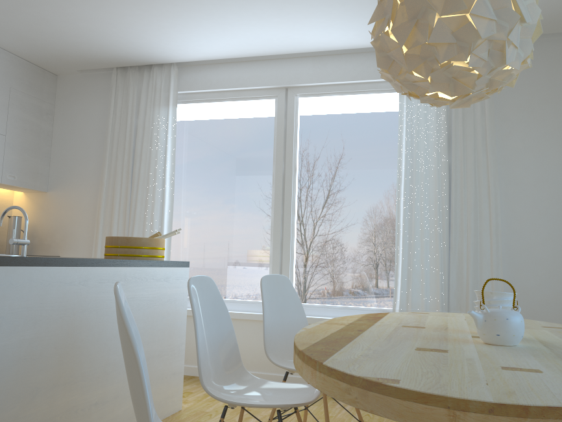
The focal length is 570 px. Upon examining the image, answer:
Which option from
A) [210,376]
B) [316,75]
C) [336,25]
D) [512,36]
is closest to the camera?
[512,36]

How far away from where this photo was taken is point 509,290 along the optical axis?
13.9 feet

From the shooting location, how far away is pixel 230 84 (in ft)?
16.4

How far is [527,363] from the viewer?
153cm

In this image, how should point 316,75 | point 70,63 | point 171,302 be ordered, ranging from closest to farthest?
point 171,302
point 316,75
point 70,63

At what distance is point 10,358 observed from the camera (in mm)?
2257

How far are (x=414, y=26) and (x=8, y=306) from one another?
6.14 ft

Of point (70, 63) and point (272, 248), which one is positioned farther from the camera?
point (70, 63)

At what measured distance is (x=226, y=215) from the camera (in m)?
5.00

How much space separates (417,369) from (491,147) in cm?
329

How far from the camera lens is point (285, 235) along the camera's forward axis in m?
4.80

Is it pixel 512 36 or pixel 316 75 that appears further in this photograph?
pixel 316 75

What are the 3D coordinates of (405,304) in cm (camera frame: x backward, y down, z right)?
(-434, 70, 93)

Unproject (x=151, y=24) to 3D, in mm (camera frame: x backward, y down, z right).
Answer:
(-4240, -1401, -972)

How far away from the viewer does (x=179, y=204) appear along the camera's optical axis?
513 centimetres

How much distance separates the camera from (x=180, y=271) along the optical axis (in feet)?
12.2

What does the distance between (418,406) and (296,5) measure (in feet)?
10.7

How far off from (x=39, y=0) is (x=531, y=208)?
149 inches

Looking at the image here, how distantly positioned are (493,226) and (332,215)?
1.23 meters

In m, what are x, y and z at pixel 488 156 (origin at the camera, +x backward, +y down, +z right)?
(-4.29, -0.40, 1.54)

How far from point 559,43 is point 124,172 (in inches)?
146

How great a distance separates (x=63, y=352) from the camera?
258 centimetres
